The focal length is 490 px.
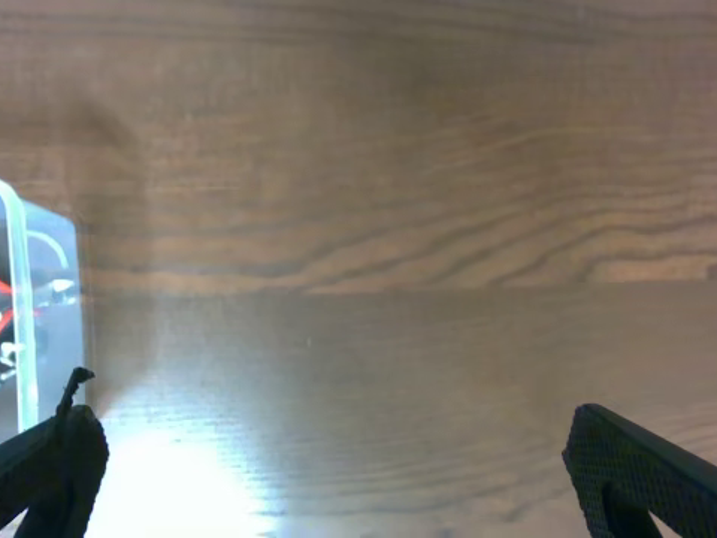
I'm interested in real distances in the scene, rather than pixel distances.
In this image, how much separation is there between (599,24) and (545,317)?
0.24 meters

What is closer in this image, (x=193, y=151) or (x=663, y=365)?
(x=193, y=151)

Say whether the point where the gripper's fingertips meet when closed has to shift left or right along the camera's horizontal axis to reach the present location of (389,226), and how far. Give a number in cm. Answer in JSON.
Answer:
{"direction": "right", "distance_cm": 2.8}

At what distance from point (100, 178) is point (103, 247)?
0.05 m

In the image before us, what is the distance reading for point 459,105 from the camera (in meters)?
0.38

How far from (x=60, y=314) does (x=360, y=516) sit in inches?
10.32

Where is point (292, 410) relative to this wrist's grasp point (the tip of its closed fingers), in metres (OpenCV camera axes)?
(-0.044, 0.070, 0.263)

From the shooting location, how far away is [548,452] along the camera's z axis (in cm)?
38.1

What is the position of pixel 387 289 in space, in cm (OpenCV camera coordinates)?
(2.1, 1.5, 36.9)

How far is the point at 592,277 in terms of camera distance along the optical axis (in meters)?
0.39

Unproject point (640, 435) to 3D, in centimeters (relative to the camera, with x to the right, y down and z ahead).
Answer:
(4.6, 2.7, 8.1)

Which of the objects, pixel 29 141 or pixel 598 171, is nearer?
pixel 29 141

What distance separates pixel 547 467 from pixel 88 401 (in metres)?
0.35

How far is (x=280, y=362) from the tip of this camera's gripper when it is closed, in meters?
0.27

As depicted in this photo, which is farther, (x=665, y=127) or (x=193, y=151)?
(x=665, y=127)

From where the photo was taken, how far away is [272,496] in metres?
0.35

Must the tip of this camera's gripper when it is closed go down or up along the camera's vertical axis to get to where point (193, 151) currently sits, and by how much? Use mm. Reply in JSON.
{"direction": "up", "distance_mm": 122}

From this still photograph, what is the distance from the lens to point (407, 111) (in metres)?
0.38

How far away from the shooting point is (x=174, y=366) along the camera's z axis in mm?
348

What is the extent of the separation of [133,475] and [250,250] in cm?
18.4

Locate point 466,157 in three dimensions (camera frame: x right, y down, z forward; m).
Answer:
(0.083, -0.086, 0.380)

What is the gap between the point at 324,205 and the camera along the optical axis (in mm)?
365

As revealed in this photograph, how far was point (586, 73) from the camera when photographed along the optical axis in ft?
1.29

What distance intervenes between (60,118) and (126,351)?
0.18m

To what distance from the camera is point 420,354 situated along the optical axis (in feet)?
1.22
